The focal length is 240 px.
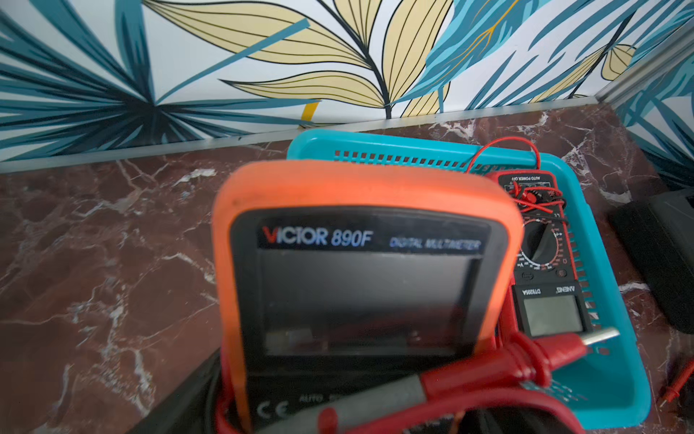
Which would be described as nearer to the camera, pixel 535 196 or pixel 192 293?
pixel 535 196

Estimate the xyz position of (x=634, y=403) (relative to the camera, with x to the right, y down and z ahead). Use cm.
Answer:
(26.1, 15.9, 21.9)

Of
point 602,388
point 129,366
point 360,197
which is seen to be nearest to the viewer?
point 360,197

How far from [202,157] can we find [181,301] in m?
0.19

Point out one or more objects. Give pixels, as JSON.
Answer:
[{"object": "orange Victor multimeter", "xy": [360, 263]}]

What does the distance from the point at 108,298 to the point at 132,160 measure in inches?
6.91

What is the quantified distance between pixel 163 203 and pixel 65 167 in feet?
0.45

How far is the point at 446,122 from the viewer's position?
444mm

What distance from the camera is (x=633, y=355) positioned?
0.766 feet

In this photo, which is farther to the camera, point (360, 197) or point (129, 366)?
point (129, 366)

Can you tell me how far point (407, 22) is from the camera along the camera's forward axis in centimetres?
30.7

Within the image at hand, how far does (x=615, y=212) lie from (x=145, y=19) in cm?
69.8

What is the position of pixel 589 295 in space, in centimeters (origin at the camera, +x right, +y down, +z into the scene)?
(26.9, 8.3, 26.8)

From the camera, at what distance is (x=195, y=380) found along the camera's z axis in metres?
0.07

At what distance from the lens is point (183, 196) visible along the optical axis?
0.34m

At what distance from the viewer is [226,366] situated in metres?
0.07

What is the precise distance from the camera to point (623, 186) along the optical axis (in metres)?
0.45

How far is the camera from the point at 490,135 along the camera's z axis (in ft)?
1.47
